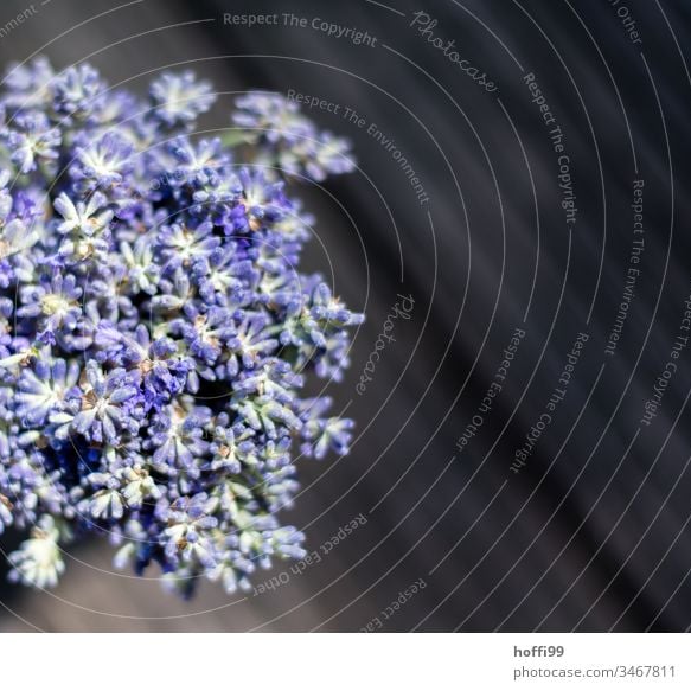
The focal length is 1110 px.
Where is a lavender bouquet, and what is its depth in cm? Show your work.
Pixel: (113, 325)
Endpoints: (70, 69), (174, 586)
Size in the image = √((174 - 70)² + (586 - 69)²) = 527 px
Real size ≈ 12.5 cm
Distance = focal length · real size / size in the image = 1110 · 12.5 / 527 = 26.3 cm
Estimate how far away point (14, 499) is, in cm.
27.0
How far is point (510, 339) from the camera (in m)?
0.31
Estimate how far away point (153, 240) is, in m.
0.26
